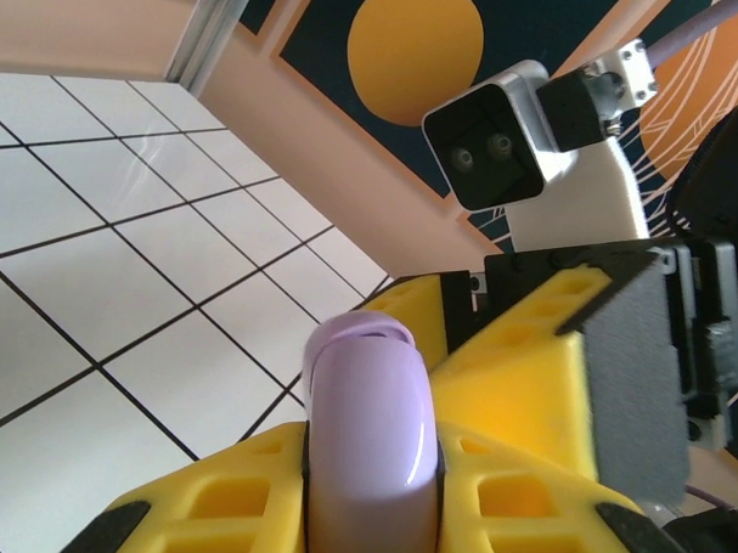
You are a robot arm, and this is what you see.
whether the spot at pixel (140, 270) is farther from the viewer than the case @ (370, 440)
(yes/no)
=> yes
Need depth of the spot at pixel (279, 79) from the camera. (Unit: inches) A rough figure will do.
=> 27 inches
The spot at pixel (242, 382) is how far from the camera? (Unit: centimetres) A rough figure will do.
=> 36 centimetres
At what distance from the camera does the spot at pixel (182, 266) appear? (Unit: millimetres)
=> 412 millimetres
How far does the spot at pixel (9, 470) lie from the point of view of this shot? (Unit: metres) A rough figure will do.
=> 0.23 metres
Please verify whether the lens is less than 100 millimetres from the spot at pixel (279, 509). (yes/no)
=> yes
